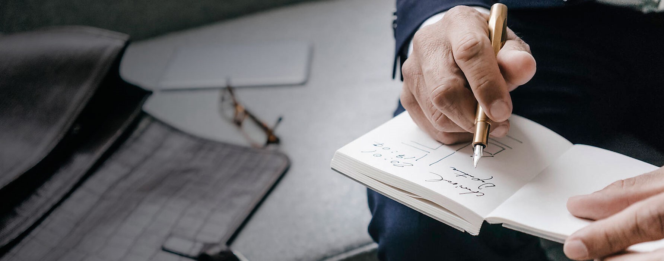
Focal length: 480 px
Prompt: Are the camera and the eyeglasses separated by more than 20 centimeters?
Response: yes

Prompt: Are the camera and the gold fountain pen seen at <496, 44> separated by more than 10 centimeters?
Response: yes

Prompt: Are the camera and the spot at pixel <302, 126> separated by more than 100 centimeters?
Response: no

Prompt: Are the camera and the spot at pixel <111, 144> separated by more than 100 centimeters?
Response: no

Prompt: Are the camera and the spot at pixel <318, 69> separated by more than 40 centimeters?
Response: yes

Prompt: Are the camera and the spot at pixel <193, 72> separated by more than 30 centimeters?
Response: yes

